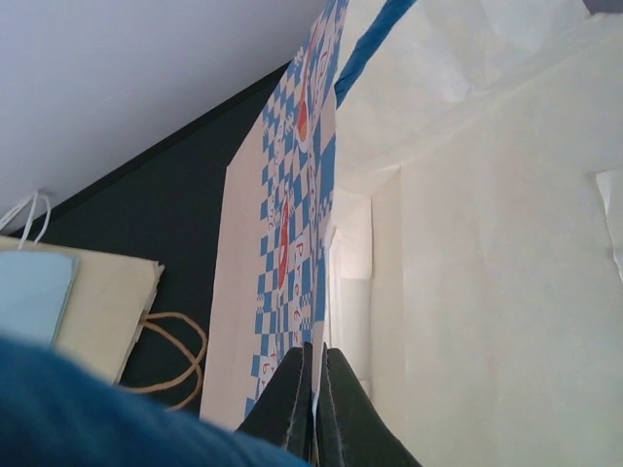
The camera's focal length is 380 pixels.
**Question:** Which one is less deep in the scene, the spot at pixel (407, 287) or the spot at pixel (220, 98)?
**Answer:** The spot at pixel (407, 287)

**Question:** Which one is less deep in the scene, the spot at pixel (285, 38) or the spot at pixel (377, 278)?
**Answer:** The spot at pixel (377, 278)

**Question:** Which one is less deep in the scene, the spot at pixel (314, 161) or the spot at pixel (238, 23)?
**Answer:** The spot at pixel (314, 161)

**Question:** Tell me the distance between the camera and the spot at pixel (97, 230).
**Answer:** 0.489 m

